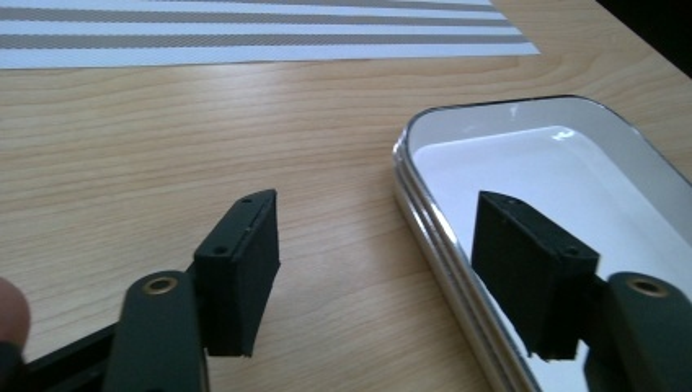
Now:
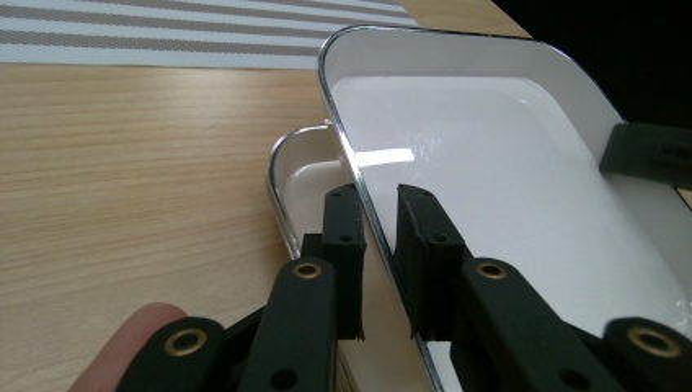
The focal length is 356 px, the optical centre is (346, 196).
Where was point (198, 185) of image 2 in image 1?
[331, 172]
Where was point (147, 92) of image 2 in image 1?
[271, 86]
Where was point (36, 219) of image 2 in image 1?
[214, 205]
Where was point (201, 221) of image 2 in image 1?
[341, 205]
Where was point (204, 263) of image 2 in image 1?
[351, 242]
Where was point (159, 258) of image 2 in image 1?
[314, 238]
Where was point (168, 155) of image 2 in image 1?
[301, 146]
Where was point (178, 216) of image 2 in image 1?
[322, 201]
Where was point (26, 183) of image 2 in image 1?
[199, 174]
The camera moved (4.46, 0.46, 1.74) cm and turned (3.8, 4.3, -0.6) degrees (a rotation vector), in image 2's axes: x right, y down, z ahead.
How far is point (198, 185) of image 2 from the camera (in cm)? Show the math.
Match in image 1: (331, 172)
Lens distortion: small
Without the rotation = (331, 172) rotated by (-3.8, -4.3, 0.6) degrees = (304, 195)
Parallax in x = 304 − 198 = 106 px
Pixels from centre = 304 − 346 = -42 px
Depth = (focal length × move right − pixels from centre × move ahead) ÷ parallax = (356 × 4.46 − (-42) × 1.74) ÷ 106 = (1587.76 − (-73.08)) ÷ 106 = 1660.84 ÷ 106 = 15.7 cm
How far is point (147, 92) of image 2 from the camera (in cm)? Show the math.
Match in image 1: (271, 86)
Lens distortion: small
Without the rotation = (271, 86) rotated by (-3.8, -4.3, 0.6) degrees = (245, 109)
Parallax in x = 245 − 147 = 98 px
Pixels from centre = 245 − 346 = -101 px
Depth = (focal length × move right − pixels from centre × move ahead) ÷ parallax = (356 × 4.46 − (-101) × 1.74) ÷ 98 = (1587.76 − (-175.74)) ÷ 98 = 1763.5 ÷ 98 = 18.0 cm
